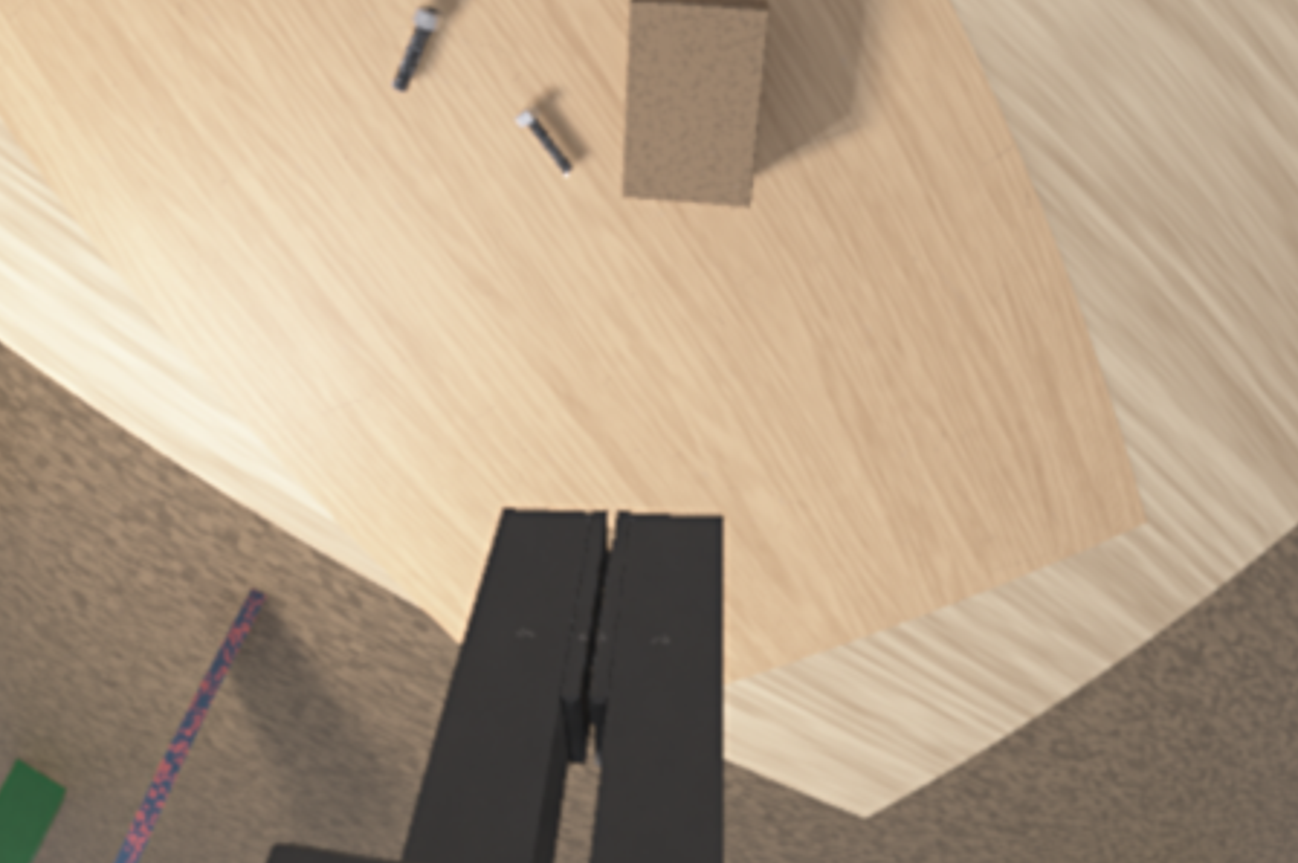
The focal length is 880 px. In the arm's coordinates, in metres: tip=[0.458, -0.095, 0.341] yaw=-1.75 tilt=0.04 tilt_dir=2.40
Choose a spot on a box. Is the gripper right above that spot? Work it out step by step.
Box: pixel (693, 97)
Where the gripper would land: (695, 79)
Gap right in the picture ~ 0.000 m
Gap up in the picture ~ -0.006 m
Picture right, in the arm's axes = (cos(yaw), sin(yaw)) = (cos(-1.75), sin(-1.75)) = (-0.178, -0.984)
Picture up, in the arm's axes = (-sin(yaw), cos(yaw)) = (0.984, -0.178)
Move = gap right * picture right + gap up * picture up = 0.000 * (-0.178, -0.984) + (-0.006) * (0.984, -0.178) = (-0.006, 0.001) m
Target = tip + move = (0.458, -0.095) + (-0.006, 0.001) = (0.452, -0.094) m
Distance to move = sqrt((-0.006)**2 + 0.001**2) = 0.006 m
Lined up (within 0.02 m)? 0.006 < 0.02, so yes
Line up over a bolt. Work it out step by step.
Bolt: pixel (543, 137)
Where the gripper would land: (695, 79)
Gap right in the picture ~ -0.064 m
Gap up in the picture ~ -0.031 m
Picture right, in the arm's axes = (cos(yaw), sin(yaw)) = (cos(-1.75), sin(-1.75)) = (-0.178, -0.984)
Picture up, in the arm's axes = (-sin(yaw), cos(yaw)) = (0.984, -0.178)
Move = gap right * picture right + gap up * picture up = -0.064 * (-0.178, -0.984) + (-0.031) * (0.984, -0.178) = (-0.019, 0.068) m
Target = tip + move = (0.458, -0.095) + (-0.019, 0.068) = (0.439, -0.027) m
Distance to move = sqrt((-0.019)**2 + 0.068**2) = 0.071 m
Lined up before moving (within 0.02 m)? 0.071 >= 0.02, so no
